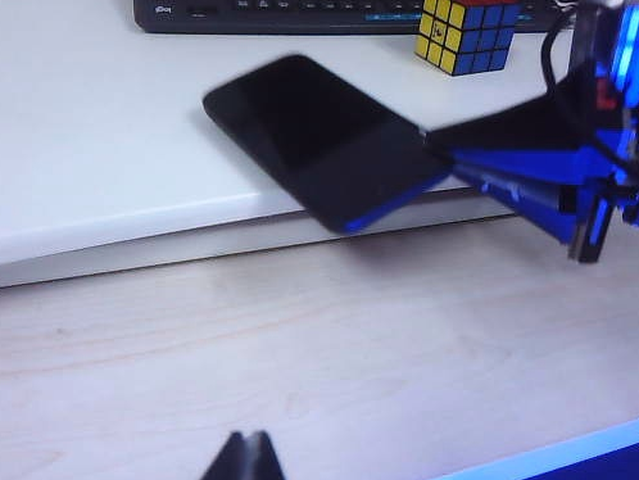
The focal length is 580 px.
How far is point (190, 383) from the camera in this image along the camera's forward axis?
288 millimetres

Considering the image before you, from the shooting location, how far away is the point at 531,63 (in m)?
0.537

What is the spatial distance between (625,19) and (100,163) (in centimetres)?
27.3

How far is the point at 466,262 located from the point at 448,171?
0.093m

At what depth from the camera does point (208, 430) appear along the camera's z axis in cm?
26.8

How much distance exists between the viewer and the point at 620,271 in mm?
395

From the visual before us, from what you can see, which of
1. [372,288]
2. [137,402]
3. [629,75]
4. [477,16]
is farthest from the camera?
[477,16]

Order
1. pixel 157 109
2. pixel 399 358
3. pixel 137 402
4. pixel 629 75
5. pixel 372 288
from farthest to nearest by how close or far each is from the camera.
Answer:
1. pixel 157 109
2. pixel 372 288
3. pixel 399 358
4. pixel 137 402
5. pixel 629 75

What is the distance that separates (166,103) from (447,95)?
217mm

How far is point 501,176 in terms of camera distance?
0.303m

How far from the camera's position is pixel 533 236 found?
417mm

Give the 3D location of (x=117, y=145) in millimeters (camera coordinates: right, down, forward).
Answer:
(-122, -57, 349)

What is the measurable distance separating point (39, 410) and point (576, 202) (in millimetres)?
276

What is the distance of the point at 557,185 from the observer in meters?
0.292

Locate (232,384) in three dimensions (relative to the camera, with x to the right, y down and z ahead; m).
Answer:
(-0.043, 0.071, 0.290)

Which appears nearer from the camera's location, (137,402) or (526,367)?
(137,402)

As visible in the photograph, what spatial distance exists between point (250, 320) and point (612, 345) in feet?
0.675

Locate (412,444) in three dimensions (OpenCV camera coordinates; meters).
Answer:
(0.043, 0.094, 0.274)

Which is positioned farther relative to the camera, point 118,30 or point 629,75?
point 118,30

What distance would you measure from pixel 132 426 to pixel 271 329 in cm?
8.8

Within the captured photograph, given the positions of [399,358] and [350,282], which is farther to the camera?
[350,282]

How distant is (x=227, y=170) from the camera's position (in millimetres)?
341

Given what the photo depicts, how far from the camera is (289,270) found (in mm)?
362
